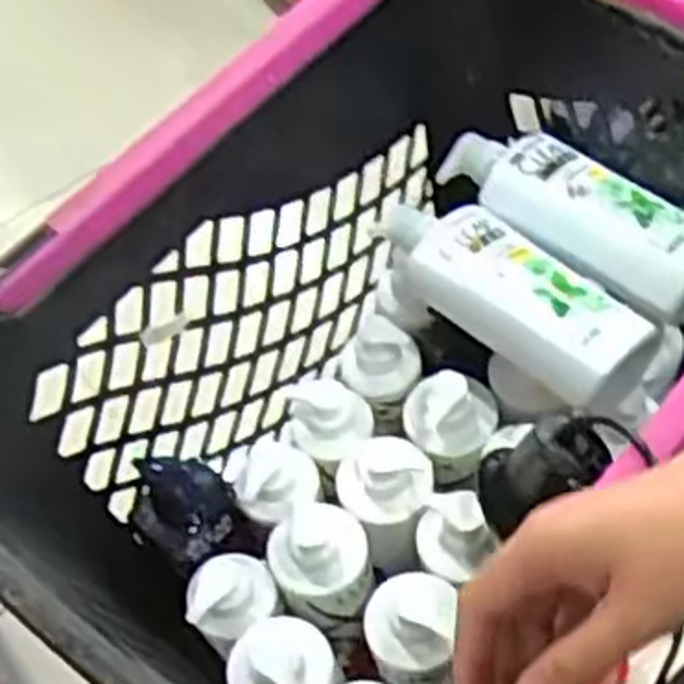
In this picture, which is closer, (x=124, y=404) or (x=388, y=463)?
(x=124, y=404)

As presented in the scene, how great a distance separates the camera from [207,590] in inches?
30.28

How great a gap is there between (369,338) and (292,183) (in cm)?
13.6

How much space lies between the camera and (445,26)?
80.5cm

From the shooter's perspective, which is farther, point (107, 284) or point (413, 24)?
point (413, 24)

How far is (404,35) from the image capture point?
80.7cm

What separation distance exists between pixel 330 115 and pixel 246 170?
0.276 ft

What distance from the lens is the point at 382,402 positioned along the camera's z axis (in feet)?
2.907

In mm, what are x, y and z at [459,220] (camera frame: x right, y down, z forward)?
(87, -88, 801)

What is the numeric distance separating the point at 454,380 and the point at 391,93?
0.725 ft

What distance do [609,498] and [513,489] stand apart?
0.282 metres

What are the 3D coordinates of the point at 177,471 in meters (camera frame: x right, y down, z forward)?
(-0.118, 0.094, 0.794)

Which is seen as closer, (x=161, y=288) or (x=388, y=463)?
(x=161, y=288)

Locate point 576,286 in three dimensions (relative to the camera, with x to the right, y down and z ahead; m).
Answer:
(0.167, -0.039, 0.769)

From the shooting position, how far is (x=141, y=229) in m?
0.696

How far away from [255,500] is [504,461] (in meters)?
0.204

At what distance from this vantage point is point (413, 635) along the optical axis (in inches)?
28.93

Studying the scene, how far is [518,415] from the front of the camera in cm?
86.1

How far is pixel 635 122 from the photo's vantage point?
79.5 cm

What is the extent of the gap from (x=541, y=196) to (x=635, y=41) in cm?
12.4

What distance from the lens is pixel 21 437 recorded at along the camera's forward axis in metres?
0.762
